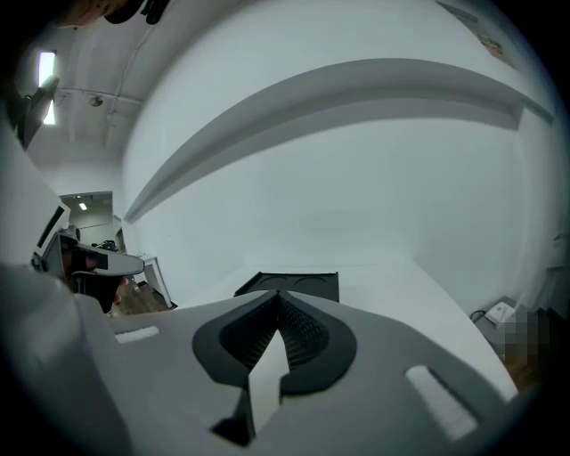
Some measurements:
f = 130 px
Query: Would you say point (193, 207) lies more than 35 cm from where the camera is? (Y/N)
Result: Y
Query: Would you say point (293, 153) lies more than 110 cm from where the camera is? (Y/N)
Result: N
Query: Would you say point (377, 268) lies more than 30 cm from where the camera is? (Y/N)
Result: Y
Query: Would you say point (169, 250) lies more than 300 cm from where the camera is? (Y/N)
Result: N
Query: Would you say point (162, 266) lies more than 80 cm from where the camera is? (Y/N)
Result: Y
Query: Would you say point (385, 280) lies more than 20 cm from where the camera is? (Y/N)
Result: Y
